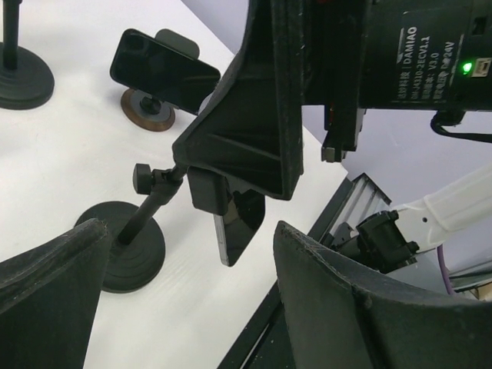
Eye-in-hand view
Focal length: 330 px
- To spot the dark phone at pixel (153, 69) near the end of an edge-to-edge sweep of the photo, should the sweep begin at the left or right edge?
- right
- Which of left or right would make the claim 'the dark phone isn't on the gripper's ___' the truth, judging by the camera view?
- right
